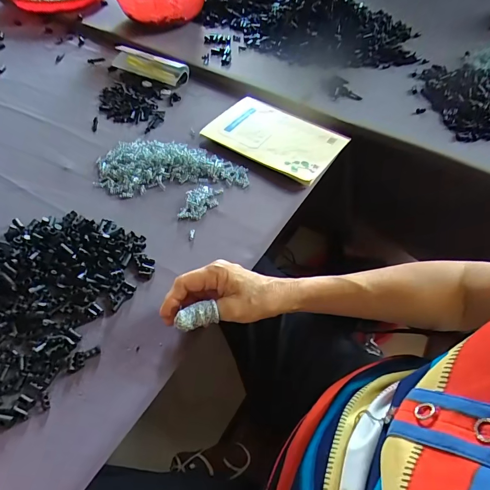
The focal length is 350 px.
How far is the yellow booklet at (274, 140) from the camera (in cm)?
56.9
